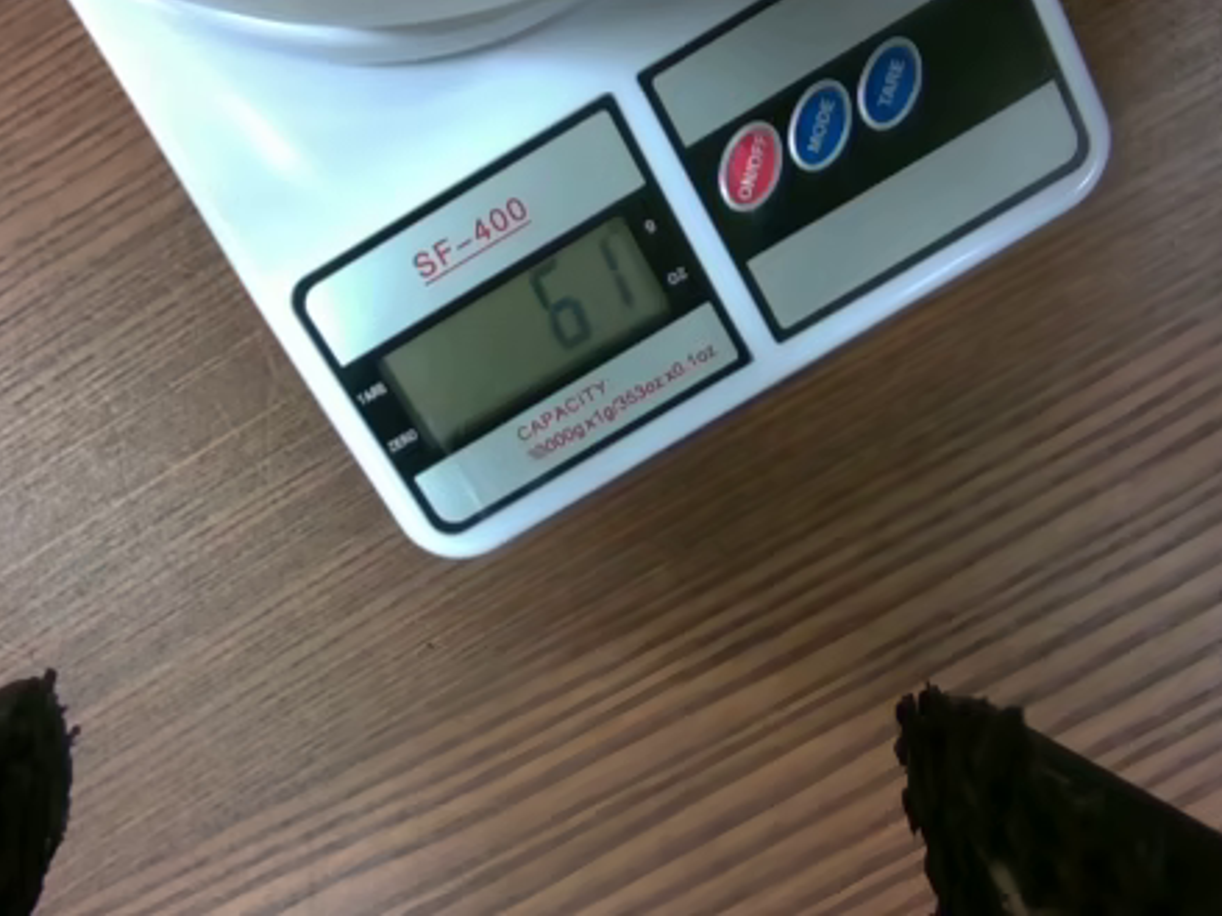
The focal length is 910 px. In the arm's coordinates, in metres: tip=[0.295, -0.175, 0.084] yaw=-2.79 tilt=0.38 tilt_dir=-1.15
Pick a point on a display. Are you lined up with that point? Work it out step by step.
Display: at (572, 307)
Going straight down, the gripper lands at: (517, 546)
Offset right in the picture ≈ 0.010 m
Offset up in the picture ≈ 0.048 m
Picture right, in the arm's axes = (cos(yaw), sin(yaw)) = (cos(-2.79), sin(-2.79)) = (-0.939, -0.344)
Picture up, in the arm's axes = (-sin(yaw), cos(yaw)) = (0.344, -0.939)
Move = offset right × picture right + offset up × picture up = 0.010 × (-0.939, -0.344) + 0.048 × (0.344, -0.939) = (0.007, -0.049) m
Target = tip + move = (0.295, -0.175) + (0.007, -0.049) = (0.302, -0.224) m
Length of the move = √(0.007² + (-0.049)²) = 0.049 m
Lined up (within 0.02 m)? 0.049 ≥ 0.02, so no
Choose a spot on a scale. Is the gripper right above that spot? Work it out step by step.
Scale: at (566, 229)
Going straight down, the gripper lands at: (517, 546)
Offset right in the picture ≈ 0.009 m
Offset up in the picture ≈ 0.062 m
Picture right, in the arm's axes = (cos(yaw), sin(yaw)) = (cos(-2.79), sin(-2.79)) = (-0.939, -0.344)
Picture up, in the arm's axes = (-sin(yaw), cos(yaw)) = (0.344, -0.939)
Move = offset right × picture right + offset up × picture up = 0.009 × (-0.939, -0.344) + 0.062 × (0.344, -0.939) = (0.013, -0.061) m
Target = tip + move = (0.295, -0.175) + (0.013, -0.061) = (0.308, -0.236) m
Length of the move = √(0.013² + (-0.061)²) = 0.062 m
Lined up (within 0.02 m)? 0.062 ≥ 0.02, so no
